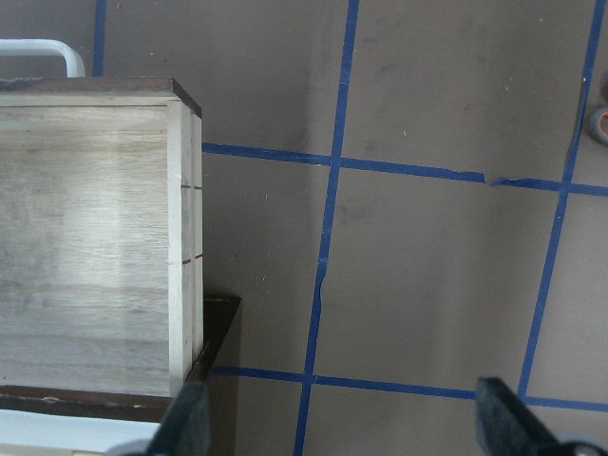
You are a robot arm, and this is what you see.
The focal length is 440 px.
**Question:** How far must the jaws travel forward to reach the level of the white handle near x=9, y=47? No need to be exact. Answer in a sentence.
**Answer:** Along the tool axis, the white handle near x=9, y=47 sits beyond the tool tip by 6 inches.

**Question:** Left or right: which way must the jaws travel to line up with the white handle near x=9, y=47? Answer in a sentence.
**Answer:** For alignment with the white handle near x=9, y=47, the direction of travel is left.

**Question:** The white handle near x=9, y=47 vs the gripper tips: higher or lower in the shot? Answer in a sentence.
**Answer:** The white handle near x=9, y=47 is higher in the shot.

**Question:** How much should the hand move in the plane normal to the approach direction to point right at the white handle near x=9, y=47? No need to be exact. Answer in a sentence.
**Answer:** To line the gripper up with the white handle near x=9, y=47 in its own frame, it should move 8 inches left and 7 inches up.

